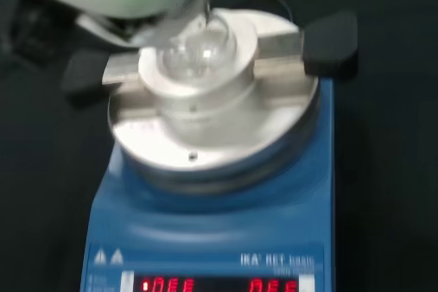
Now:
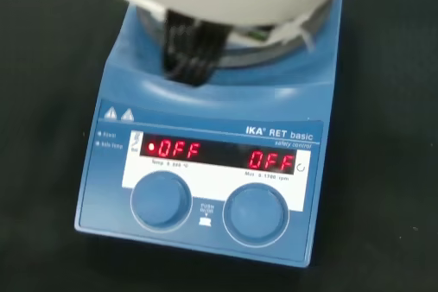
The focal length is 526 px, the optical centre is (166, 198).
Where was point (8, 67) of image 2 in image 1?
[13, 210]
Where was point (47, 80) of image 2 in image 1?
[50, 219]
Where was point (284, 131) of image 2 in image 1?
[282, 256]
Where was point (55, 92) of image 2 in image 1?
[58, 230]
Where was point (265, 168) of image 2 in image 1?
out of view
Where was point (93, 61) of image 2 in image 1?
[93, 193]
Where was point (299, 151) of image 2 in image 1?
[301, 278]
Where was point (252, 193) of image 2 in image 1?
out of view
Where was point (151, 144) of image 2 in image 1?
[144, 285]
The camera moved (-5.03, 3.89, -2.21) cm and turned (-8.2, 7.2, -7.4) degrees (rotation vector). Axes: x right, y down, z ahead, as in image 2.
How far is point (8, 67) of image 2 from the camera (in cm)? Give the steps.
In image 1: (13, 210)
Lens distortion: small
With the camera's turn undone = (13, 210) rotated by (8.2, -7.2, 7.4) degrees = (-59, 108)
Disparity in x = -59 − 8 = -67 px
Pixels from centre = -59 − 166 = -225 px
Depth = (focal length × move right − pixels from centre × move ahead) ÷ disparity = (526 × (-5.03) − (-225) × (-2.21)) ÷ (-67) = (-2645.78 − 497.25) ÷ (-67) = -3143.03 ÷ (-67) = 46.9 cm
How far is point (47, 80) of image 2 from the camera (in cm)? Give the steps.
In image 1: (50, 219)
Lens distortion: small
With the camera's turn undone = (50, 219) rotated by (8.2, -7.2, 7.4) degrees = (-20, 123)
Disparity in x = -20 − 47 = -67 px
Pixels from centre = -20 − 166 = -186 px
Depth = (focal length × move right − pixels from centre × move ahead) ÷ disparity = (526 × (-5.03) − (-186) × (-2.21)) ÷ (-67) = (-2645.78 − 411.06) ÷ (-67) = -3056.84 ÷ (-67) = 45.6 cm
